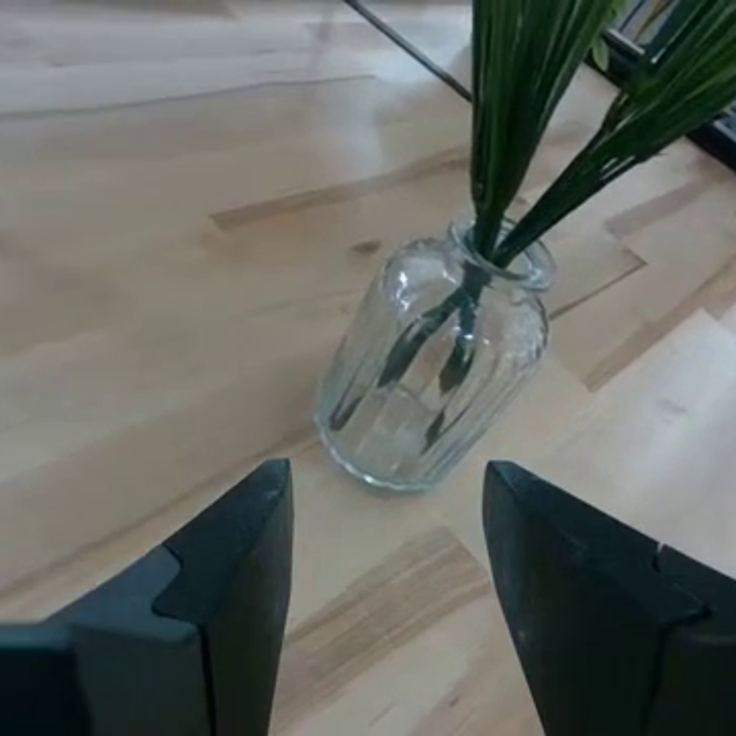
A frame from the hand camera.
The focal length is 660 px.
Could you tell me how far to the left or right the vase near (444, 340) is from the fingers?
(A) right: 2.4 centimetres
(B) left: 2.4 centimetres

(A) right: 2.4 centimetres

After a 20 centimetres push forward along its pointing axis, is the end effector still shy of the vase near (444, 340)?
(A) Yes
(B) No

(B) No

